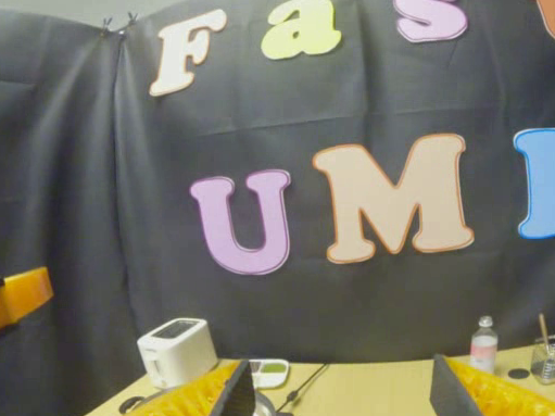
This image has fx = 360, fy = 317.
depth to the point at (458, 51) ... 30.1 inches
the point at (140, 17) → the bottle seen at (483, 343) length ... 64.1 inches
the point at (215, 190) distance from the point at (140, 79) ... 21.7 inches
camera-nearest of the bottle seen at (483, 343) and the point at (140, 79) ... the bottle seen at (483, 343)
distance camera to the point at (140, 17) ... 43.6 inches
farther object (the point at (506, 185) | the point at (83, 141)) ... the point at (83, 141)
